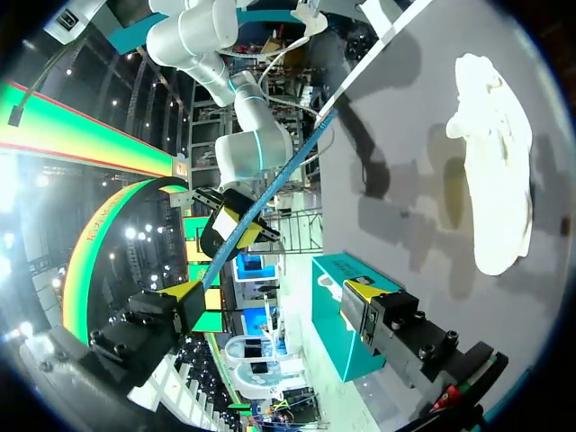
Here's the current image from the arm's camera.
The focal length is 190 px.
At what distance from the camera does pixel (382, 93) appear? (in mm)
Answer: about 370 millimeters
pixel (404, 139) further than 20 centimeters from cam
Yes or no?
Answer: yes
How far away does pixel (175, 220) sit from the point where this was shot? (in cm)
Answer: about 628.4 centimeters
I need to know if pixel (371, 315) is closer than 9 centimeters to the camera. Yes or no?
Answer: yes
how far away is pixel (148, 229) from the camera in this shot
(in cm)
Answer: about 487.0 centimeters
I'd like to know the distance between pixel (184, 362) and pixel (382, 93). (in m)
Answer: about 8.662 meters
